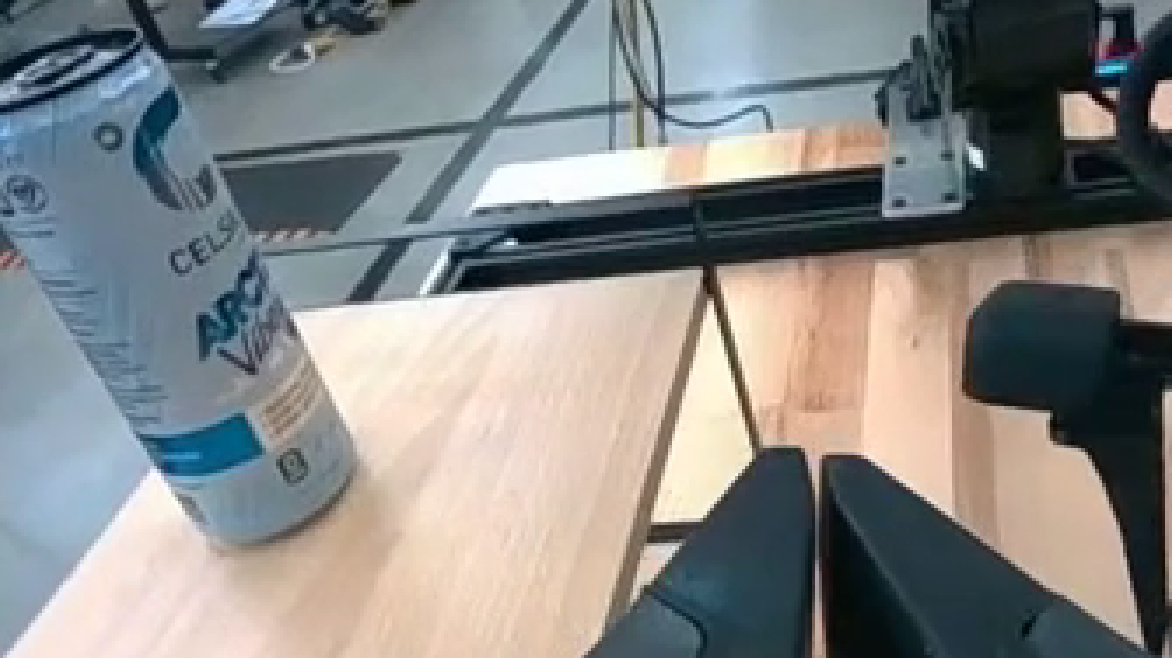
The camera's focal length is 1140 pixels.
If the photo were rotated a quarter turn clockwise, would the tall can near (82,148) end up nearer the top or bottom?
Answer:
Top
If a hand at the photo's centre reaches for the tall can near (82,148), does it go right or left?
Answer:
Left
